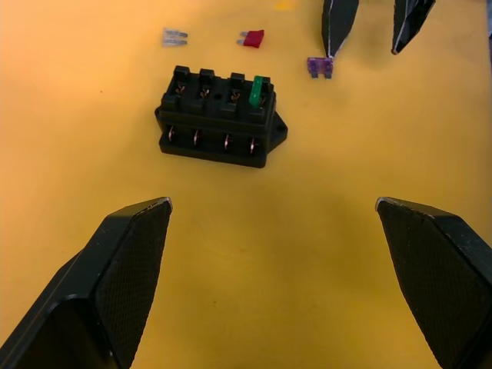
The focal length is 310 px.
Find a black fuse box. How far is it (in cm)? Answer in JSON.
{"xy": [214, 118], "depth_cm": 16.5}
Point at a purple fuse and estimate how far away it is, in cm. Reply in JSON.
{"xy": [321, 65], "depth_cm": 22.0}
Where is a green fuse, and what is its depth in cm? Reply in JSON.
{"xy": [255, 95], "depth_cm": 16.2}
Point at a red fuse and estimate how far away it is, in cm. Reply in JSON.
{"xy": [254, 38], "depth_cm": 23.8}
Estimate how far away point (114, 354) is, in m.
0.062
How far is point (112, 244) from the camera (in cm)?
6.4
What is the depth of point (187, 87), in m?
0.176
